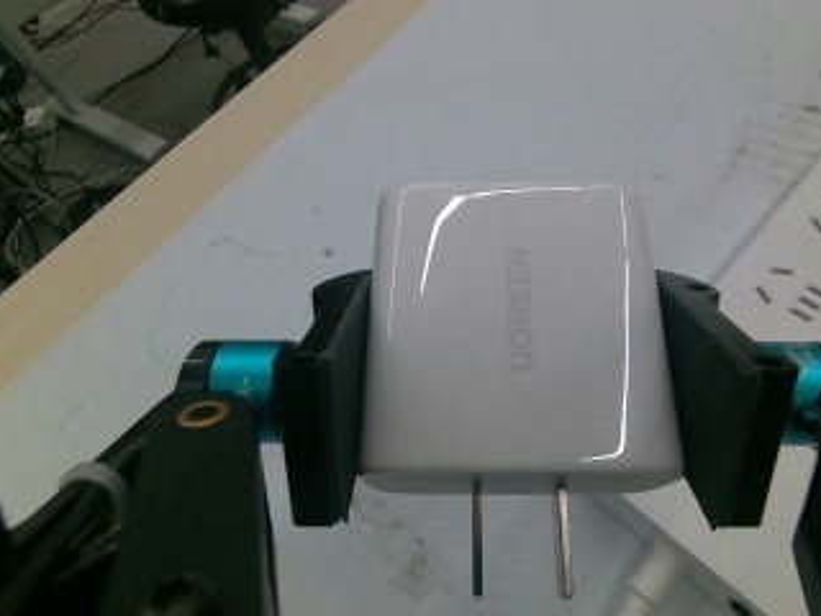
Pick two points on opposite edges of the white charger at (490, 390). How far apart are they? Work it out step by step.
Physical size: about 4.9 cm
Endpoints: (368, 390), (670, 390)
Apparent size = 670 - 368 = 302 px
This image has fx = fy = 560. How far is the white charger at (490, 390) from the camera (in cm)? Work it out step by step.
Distance from the camera = focal length * physical size / apparent size = 560 * 4.9 / 302 = 9.1 cm
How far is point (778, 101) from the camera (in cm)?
29.8
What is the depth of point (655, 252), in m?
0.260
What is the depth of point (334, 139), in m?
0.336
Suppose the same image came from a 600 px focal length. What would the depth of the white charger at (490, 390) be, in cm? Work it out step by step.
Distance from the camera = focal length * physical size / apparent size = 600 * 4.9 / 302 = 9.7 cm
